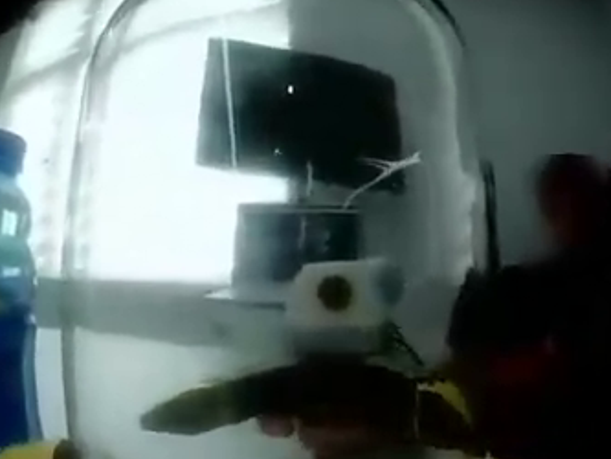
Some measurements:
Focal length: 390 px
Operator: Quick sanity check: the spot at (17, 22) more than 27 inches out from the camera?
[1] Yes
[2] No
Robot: 1
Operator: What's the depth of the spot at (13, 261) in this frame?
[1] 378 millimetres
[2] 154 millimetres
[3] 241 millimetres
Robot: 2
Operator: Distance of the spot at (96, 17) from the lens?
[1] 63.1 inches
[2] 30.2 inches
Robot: 1
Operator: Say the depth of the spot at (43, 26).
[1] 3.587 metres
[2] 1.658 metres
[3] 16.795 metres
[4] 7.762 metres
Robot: 2
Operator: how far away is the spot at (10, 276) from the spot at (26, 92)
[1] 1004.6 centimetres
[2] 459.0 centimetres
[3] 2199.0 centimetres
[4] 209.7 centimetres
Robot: 4
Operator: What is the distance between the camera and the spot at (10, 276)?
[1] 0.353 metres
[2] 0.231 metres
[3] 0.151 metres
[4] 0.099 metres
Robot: 3
